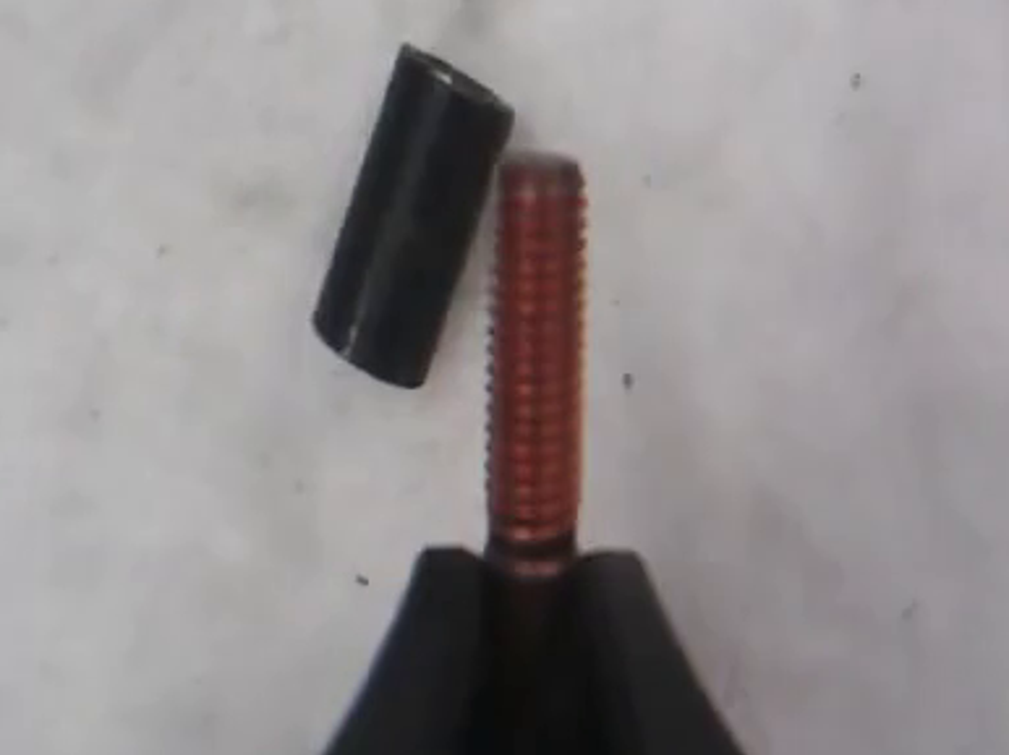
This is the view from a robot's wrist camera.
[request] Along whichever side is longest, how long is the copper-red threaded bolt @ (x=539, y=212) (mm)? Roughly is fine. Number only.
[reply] 36
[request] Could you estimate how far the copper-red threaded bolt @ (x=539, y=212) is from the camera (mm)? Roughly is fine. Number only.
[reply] 110
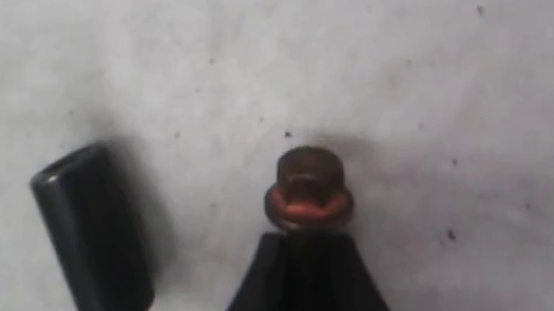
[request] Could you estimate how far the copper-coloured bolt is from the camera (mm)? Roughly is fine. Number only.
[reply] 101
